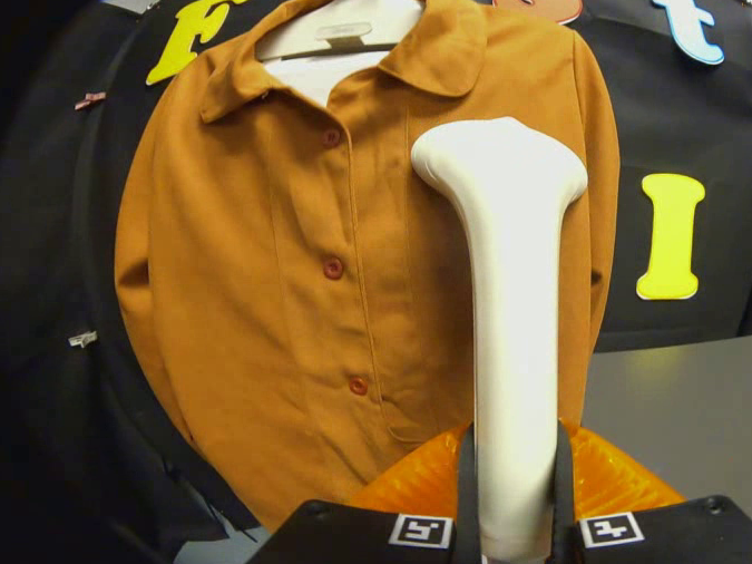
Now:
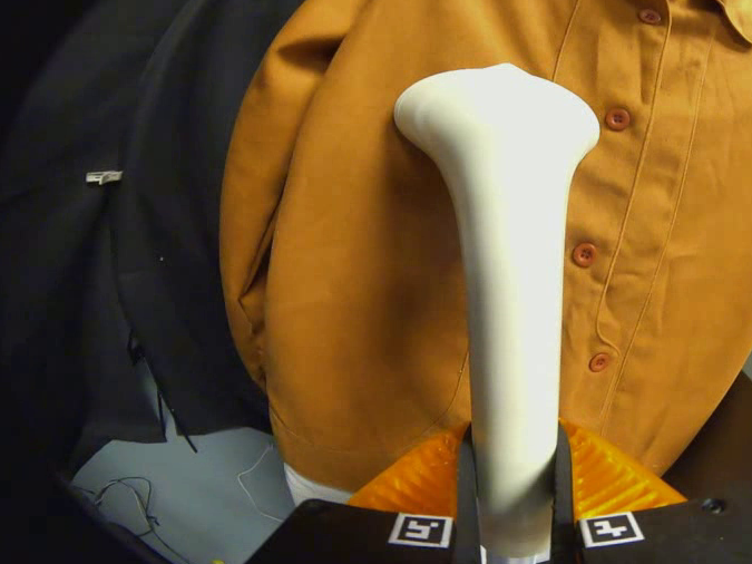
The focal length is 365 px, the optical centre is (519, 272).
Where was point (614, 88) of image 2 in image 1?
[320, 240]
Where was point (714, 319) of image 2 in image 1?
hidden
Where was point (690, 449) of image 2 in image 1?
hidden
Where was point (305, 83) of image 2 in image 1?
[146, 300]
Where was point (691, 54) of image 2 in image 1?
[387, 154]
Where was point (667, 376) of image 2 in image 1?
hidden
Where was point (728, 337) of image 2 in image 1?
hidden
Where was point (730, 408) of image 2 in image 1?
hidden
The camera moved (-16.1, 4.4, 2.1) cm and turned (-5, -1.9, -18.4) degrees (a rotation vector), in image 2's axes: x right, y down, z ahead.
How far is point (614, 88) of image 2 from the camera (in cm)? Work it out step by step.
In image 1: (320, 240)
Lens distortion: too large to triangulate
Depth: about 18.7 cm
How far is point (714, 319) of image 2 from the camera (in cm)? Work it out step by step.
In image 1: hidden, so can't triangulate
Depth: about 23.4 cm
